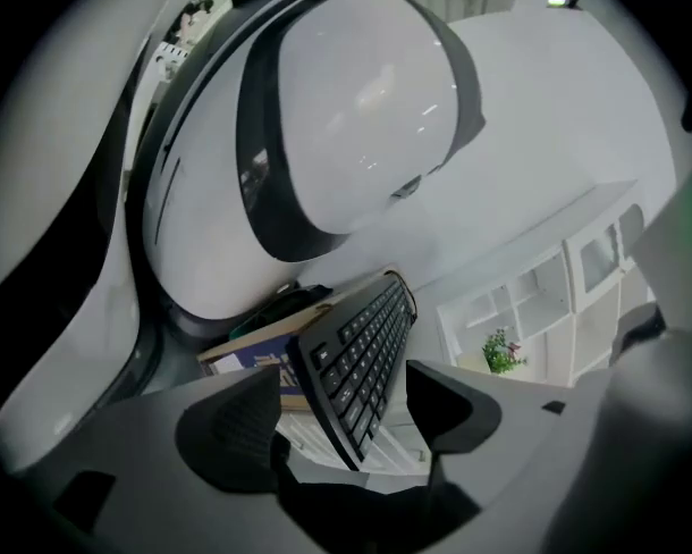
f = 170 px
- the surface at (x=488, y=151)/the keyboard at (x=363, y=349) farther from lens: surface at (x=488, y=151)
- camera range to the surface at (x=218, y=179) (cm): 19
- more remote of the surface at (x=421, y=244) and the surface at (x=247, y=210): surface at (x=421, y=244)
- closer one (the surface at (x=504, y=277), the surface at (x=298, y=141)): surface at (x=298, y=141)
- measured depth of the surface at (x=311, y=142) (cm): 18
